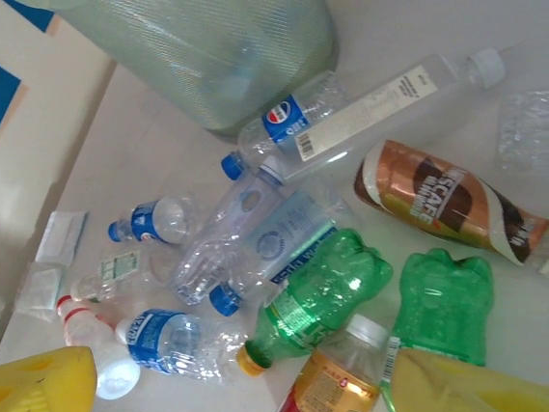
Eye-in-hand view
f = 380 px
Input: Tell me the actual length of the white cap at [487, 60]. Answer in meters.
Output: 0.029
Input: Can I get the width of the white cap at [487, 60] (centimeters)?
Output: 2.0
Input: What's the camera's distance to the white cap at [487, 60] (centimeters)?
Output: 31.2
